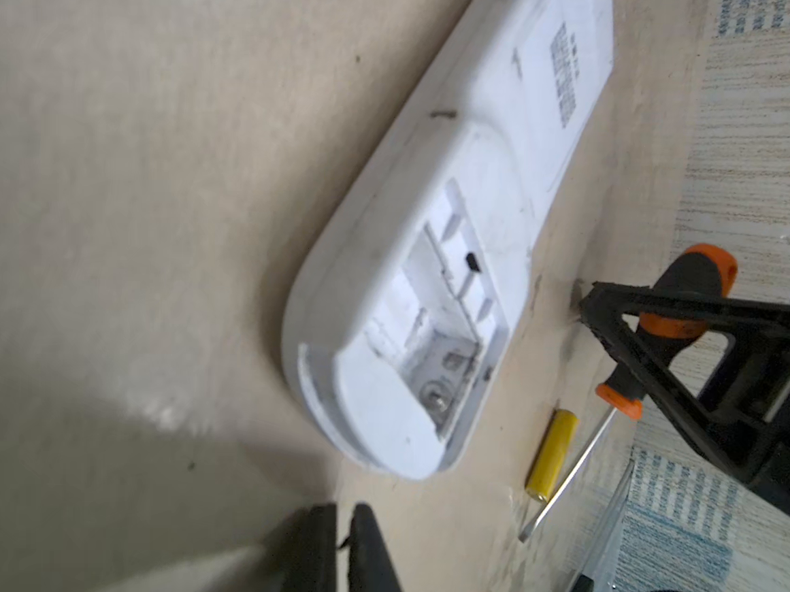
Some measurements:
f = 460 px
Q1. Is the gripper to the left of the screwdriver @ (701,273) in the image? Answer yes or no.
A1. yes

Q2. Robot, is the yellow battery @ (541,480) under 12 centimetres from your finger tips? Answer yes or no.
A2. no

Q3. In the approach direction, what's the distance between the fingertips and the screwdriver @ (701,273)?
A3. about 116 millimetres

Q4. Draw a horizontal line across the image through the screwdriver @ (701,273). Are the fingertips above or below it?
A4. below

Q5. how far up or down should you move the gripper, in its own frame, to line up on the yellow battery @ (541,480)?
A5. down: 86 millimetres

